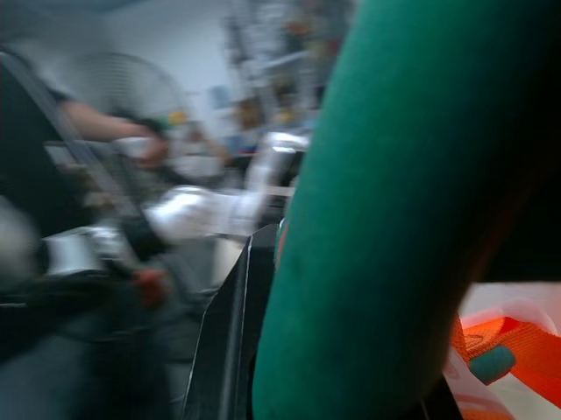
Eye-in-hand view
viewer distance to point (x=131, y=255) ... 39.0 centimeters
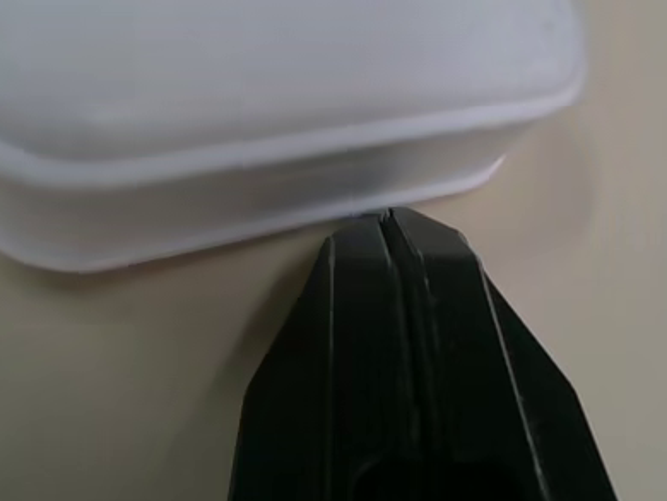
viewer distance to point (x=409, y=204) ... 10.4 centimeters
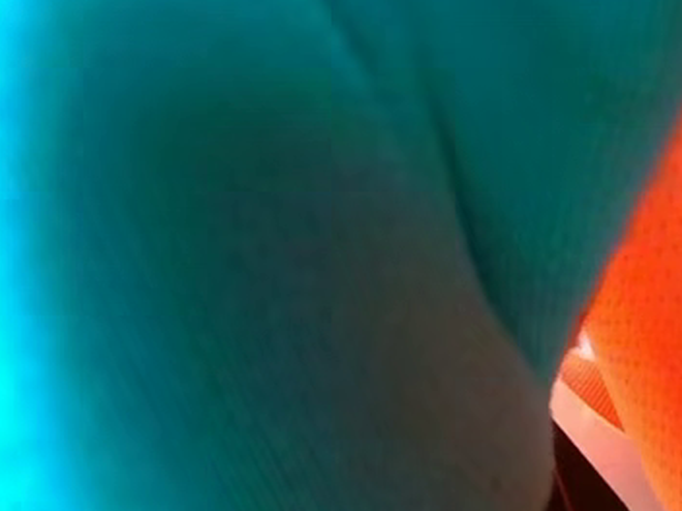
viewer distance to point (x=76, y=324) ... 5.7 centimeters
